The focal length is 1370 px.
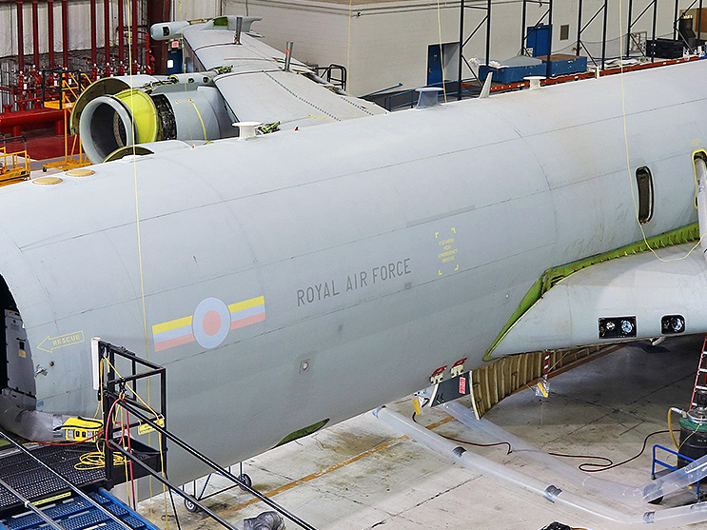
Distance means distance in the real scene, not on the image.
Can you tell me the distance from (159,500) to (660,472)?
6369mm

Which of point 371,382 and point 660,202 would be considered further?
point 660,202

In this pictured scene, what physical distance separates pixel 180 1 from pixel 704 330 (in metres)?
27.3

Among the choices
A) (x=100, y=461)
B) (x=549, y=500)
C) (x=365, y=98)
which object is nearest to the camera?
(x=100, y=461)

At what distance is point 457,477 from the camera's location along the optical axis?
17950mm

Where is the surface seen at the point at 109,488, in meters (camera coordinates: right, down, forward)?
(-2.10, 1.93, 12.12)

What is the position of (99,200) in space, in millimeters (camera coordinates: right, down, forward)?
(-2481, -640, 13616)

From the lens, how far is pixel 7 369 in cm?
1311

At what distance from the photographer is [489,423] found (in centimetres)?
1949

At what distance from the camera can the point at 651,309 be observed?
17618mm

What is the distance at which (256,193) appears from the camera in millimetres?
14452

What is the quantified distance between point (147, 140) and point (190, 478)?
33.8 ft

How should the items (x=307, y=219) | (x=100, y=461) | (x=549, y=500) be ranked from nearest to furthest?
(x=100, y=461) → (x=307, y=219) → (x=549, y=500)

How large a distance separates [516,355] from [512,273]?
55.3 inches

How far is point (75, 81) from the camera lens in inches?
1503

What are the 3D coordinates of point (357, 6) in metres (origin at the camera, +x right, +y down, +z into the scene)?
(0.11, -7.33, 38.68)

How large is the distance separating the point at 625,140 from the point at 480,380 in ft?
12.7

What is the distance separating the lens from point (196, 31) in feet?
95.5

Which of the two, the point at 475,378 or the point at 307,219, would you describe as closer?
the point at 307,219

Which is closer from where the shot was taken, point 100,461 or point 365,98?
point 100,461

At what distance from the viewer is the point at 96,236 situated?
13151mm

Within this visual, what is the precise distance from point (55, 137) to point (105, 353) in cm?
2520

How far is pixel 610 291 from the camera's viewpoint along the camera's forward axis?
1767 cm
